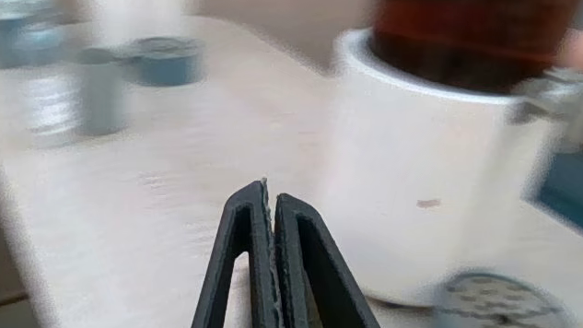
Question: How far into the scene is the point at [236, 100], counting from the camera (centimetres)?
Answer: approximately 111.0 centimetres

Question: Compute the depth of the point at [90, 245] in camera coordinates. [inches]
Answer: approximately 26.7 inches

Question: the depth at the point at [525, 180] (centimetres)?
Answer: approximately 59.7 centimetres

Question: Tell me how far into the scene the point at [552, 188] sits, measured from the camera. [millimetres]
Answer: approximately 1530 millimetres

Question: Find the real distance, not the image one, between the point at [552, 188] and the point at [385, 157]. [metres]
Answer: approximately 1.099 metres

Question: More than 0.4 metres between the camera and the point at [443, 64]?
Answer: yes

